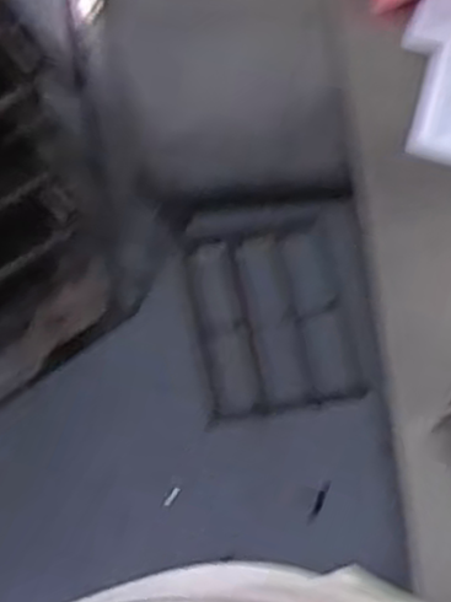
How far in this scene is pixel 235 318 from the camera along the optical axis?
1497 millimetres

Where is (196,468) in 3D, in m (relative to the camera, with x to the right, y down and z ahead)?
(-0.044, 0.250, 1.440)

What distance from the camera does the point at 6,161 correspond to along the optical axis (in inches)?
44.65

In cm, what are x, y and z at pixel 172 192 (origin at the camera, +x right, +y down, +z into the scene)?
(-7.5, -15.4, 138.7)

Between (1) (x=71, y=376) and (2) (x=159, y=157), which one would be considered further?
(1) (x=71, y=376)

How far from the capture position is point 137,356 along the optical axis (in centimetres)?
147.1

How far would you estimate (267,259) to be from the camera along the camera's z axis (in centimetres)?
151.9

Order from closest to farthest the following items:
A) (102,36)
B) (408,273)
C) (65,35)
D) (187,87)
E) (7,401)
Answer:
(408,273) → (65,35) → (102,36) → (187,87) → (7,401)

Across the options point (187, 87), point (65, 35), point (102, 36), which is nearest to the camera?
point (65, 35)

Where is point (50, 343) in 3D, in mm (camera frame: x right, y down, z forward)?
(-255, 62, 1428)

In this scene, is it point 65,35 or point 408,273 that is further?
point 65,35

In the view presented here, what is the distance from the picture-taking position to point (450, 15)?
0.76 m

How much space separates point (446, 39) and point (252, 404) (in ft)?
2.64

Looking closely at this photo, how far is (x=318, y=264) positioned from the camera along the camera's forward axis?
1504 millimetres

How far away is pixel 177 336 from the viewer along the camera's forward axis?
148.1cm

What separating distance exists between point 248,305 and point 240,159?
242 millimetres

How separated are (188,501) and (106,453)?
0.14 metres

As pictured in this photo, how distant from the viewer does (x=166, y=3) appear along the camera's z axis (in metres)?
1.14

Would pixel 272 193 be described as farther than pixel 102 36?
Yes

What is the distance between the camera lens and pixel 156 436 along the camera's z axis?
1443mm

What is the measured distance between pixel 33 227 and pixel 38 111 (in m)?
0.19

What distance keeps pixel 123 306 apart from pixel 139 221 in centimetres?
13.5

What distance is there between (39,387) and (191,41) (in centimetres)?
55.9
